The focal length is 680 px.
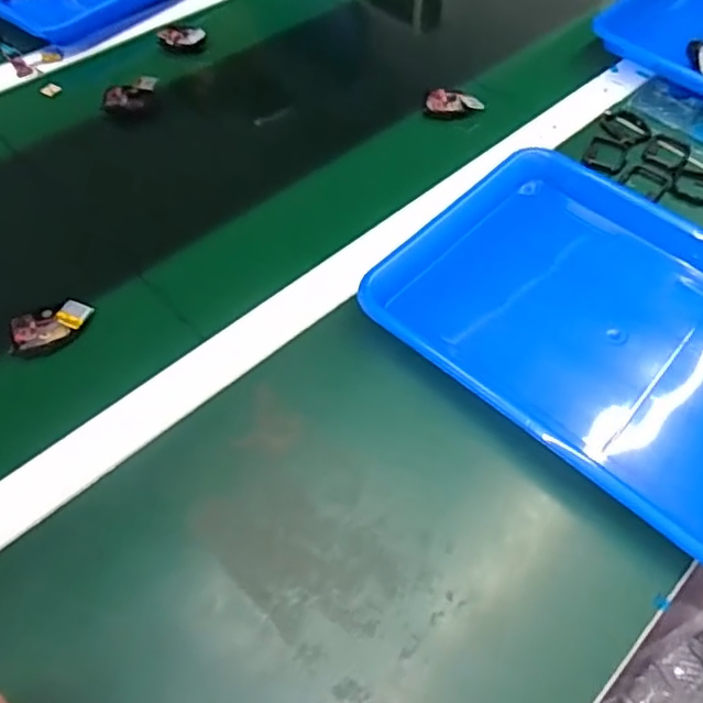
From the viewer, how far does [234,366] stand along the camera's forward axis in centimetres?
50.0

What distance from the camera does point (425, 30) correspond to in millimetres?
2226

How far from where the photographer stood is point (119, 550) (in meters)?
0.430

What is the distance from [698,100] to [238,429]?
56.0cm

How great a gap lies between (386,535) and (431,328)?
0.155m

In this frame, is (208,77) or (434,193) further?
(208,77)

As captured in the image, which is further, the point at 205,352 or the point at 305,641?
the point at 205,352

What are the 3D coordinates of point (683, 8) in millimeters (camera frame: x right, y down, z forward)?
(419, -433, 803)

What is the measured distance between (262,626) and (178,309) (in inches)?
9.31

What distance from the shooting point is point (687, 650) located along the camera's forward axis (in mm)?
844

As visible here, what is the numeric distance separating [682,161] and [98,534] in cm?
57.5

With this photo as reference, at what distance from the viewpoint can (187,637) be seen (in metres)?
0.398

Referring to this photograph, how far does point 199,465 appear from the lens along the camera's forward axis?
18.07 inches

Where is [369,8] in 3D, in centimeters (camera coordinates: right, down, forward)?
(5.9, -113.8, 217.1)

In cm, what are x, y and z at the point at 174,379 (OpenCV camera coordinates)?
(-12.4, 1.8, 49.3)

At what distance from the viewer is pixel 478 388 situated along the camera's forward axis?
47.5cm

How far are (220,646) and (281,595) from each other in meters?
0.041

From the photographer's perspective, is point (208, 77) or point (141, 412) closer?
point (141, 412)

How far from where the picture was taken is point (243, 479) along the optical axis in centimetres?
45.4

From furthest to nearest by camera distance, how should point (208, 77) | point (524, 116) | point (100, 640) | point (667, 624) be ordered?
point (208, 77) → point (667, 624) → point (524, 116) → point (100, 640)

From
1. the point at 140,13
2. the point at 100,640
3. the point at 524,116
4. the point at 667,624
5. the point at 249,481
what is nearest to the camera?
the point at 100,640

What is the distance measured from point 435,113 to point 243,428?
0.383 meters

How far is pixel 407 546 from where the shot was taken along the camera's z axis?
42.9 cm
